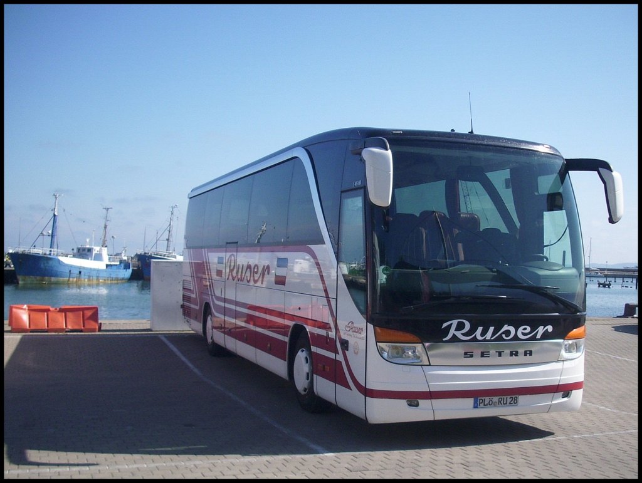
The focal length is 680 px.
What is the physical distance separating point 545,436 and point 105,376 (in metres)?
7.46

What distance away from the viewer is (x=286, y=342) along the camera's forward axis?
378 inches

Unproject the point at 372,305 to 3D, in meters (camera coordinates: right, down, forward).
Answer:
(0.54, 0.67, 7.16)

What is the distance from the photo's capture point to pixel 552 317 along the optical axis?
7590 mm

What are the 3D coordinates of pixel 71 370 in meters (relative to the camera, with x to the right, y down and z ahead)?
(-4.60, 2.38, 12.55)

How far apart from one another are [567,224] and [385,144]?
8.30ft

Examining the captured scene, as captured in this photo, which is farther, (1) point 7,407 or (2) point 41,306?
(2) point 41,306

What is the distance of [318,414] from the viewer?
8.94m

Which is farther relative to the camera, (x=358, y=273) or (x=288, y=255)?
(x=288, y=255)

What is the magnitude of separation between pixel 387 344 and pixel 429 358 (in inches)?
18.8

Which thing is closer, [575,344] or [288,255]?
[575,344]

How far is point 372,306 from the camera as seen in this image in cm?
716

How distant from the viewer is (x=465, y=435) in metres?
8.09

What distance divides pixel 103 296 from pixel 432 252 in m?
70.2

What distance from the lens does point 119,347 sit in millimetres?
15656

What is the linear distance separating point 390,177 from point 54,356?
33.3 ft

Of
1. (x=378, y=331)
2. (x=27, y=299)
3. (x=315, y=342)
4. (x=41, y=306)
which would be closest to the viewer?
(x=378, y=331)

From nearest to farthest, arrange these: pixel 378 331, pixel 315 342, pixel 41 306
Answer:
1. pixel 378 331
2. pixel 315 342
3. pixel 41 306

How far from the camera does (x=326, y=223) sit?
8406 mm

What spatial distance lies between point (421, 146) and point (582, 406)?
5237 mm

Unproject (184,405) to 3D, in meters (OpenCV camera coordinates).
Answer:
(-1.91, 2.29, 9.52)

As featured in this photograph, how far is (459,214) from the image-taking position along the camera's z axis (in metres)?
7.59

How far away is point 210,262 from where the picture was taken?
14188 millimetres
